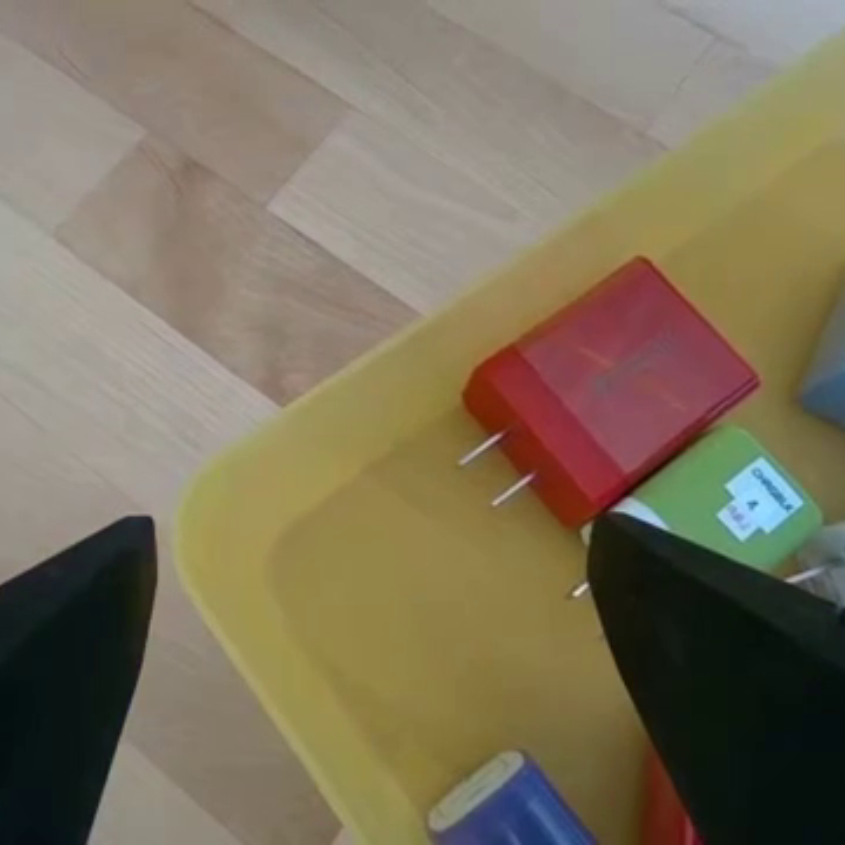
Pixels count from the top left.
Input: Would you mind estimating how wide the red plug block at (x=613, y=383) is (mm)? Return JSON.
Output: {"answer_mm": 59}
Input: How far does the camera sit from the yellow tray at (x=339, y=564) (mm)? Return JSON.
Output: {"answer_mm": 203}
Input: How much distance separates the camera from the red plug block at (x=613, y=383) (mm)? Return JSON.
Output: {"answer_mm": 184}
